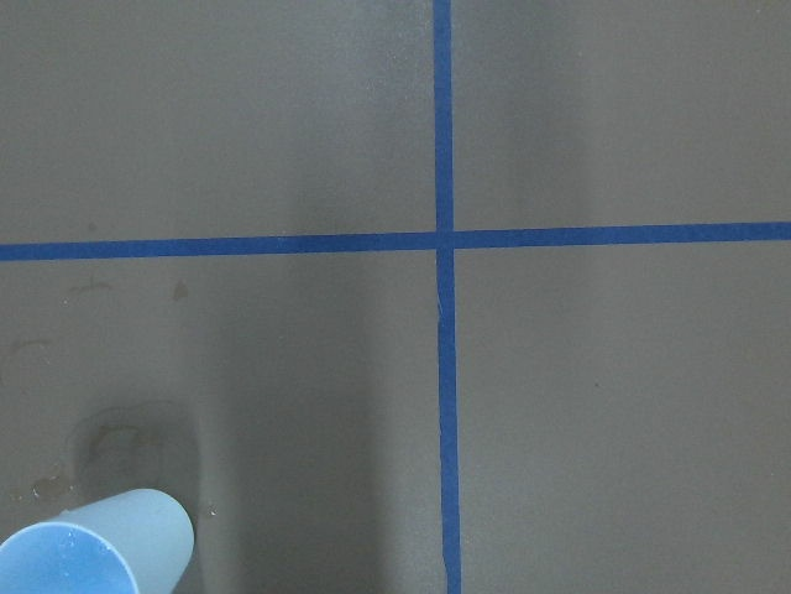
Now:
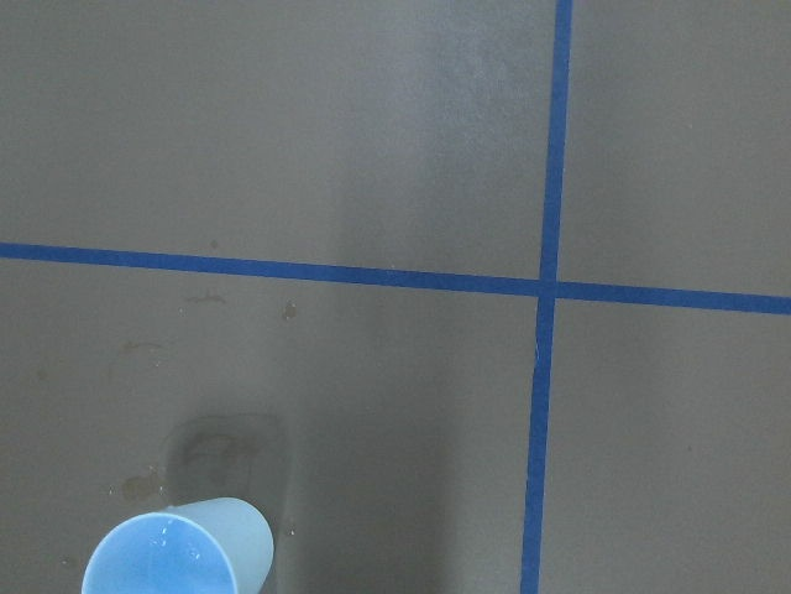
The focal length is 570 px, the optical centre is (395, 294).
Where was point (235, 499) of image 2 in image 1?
[147, 489]
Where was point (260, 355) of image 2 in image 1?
[155, 340]
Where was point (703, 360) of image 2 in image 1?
[605, 297]
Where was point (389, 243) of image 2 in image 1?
[278, 207]
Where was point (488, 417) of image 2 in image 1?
[397, 377]
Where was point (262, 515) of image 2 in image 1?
[177, 501]
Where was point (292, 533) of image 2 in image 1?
[212, 514]
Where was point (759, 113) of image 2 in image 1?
[648, 33]
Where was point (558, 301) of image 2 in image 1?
[456, 251]
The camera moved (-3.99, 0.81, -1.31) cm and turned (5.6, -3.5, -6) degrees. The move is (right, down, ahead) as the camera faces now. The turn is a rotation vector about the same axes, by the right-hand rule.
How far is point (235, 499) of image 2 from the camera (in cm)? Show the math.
In image 1: (147, 489)
Lens distortion: small
Corrected for the turn = (147, 489) rotated by (-5.6, 3.5, 6) degrees = (157, 521)
Disparity in x = 157 - 235 = -78 px
Pixels from centre = 157 - 395 = -238 px
Depth = (focal length × move right - pixels from centre × move ahead) / disparity = (570 × (-3.99) - (-238) × (-1.31)) / (-78) = (-2274.3 - 311.78) / (-78) = -2586.08 / (-78) = 33.2 cm
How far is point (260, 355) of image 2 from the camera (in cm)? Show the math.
In image 1: (155, 340)
Lens distortion: small
Corrected for the turn = (155, 340) rotated by (-5.6, 3.5, 6) degrees = (186, 371)
Disparity in x = 186 - 260 = -74 px
Pixels from centre = 186 - 395 = -209 px
Depth = (focal length × move right - pixels from centre × move ahead) / disparity = (570 × (-3.99) - (-209) × (-1.31)) / (-74) = (-2274.3 - 273.79) / (-74) = -2548.09 / (-74) = 34.4 cm
